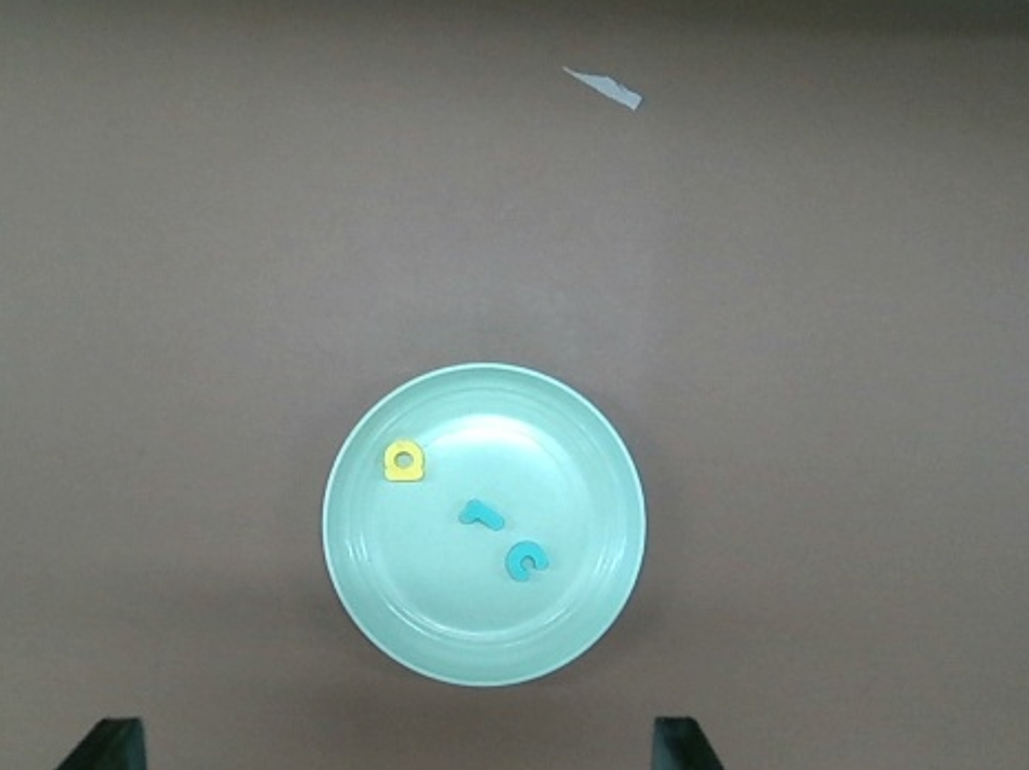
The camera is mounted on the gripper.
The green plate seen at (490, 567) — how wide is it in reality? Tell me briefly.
Around 197 mm across.
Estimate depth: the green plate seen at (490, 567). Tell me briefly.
543 mm, roughly.
